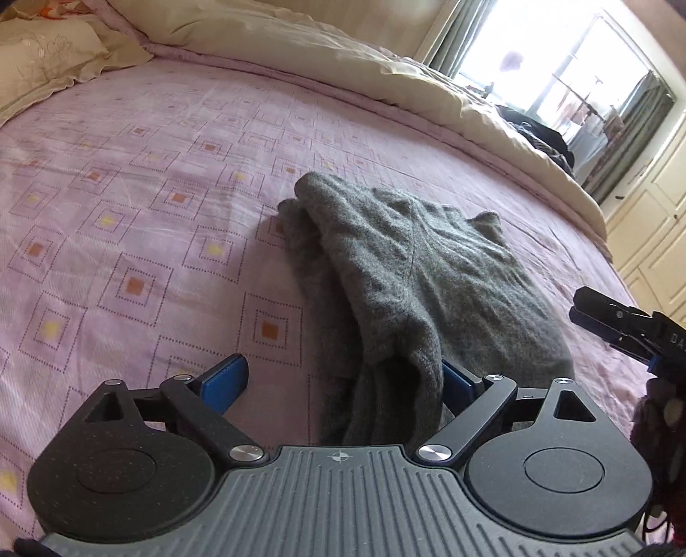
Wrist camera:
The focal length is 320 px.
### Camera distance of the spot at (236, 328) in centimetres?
16.5 cm

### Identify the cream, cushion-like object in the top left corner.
a pillow

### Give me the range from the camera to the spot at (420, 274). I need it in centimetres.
18.1 cm

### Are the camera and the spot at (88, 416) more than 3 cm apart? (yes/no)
Yes

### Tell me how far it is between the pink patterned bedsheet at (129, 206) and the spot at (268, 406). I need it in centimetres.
16.8 cm

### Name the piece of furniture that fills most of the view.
a bed

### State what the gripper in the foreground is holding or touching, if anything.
a soft grey cloth item

